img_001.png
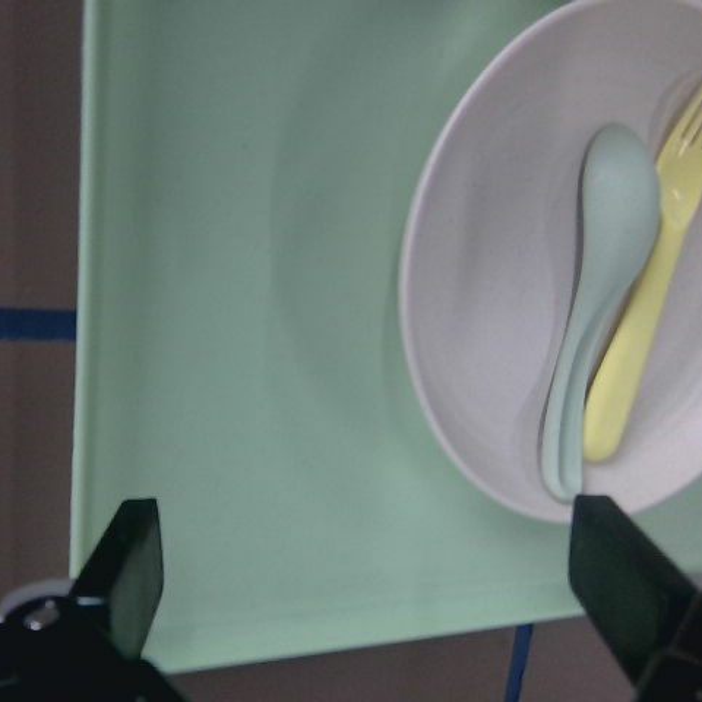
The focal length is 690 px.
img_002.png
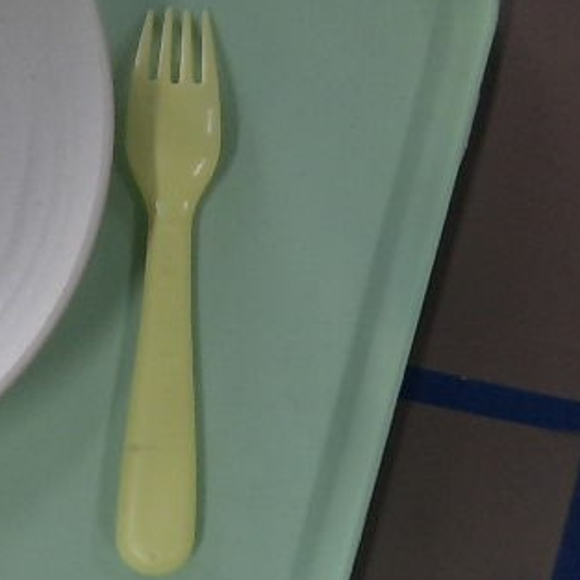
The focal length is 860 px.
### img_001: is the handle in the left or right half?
right

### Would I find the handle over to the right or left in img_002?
left

